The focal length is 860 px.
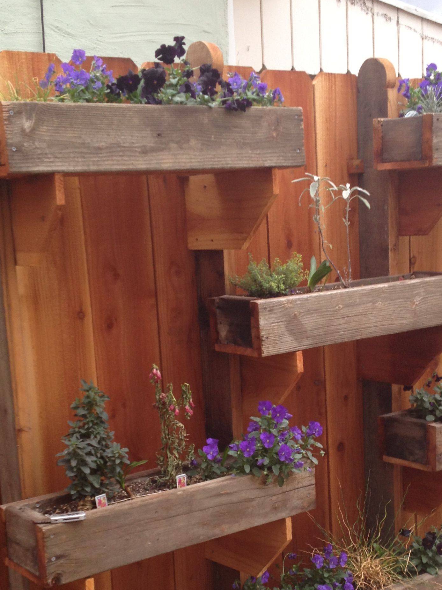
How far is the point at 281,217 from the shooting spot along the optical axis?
116 inches

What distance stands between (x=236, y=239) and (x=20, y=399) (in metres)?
0.78

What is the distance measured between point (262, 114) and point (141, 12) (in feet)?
8.39

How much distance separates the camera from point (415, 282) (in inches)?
108

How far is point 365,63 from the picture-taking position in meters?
3.12

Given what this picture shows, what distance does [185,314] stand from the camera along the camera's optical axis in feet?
9.10

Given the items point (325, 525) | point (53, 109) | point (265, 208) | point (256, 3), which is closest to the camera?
point (53, 109)

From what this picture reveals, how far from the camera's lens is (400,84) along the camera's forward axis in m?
3.14

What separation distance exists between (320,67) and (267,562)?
4.39 meters

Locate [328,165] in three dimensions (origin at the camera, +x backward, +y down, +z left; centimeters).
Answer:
(-308, -45, -38)

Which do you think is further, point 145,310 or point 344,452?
point 344,452

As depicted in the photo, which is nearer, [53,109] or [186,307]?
[53,109]

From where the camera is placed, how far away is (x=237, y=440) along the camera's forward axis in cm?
269

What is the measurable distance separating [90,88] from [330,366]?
4.57 feet

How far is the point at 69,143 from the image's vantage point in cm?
208

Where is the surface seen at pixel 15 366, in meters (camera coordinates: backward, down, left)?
(-2.36, 0.19, 0.56)

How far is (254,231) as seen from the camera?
2537mm

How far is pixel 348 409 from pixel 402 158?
36.8 inches

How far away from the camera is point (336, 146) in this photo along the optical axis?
3.09 meters

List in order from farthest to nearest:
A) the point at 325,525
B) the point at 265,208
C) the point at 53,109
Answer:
1. the point at 325,525
2. the point at 265,208
3. the point at 53,109

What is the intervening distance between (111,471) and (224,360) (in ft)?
1.91

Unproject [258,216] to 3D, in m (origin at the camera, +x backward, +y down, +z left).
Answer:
(-2.50, -0.22, -0.11)

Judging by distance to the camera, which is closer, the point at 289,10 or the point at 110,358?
the point at 110,358
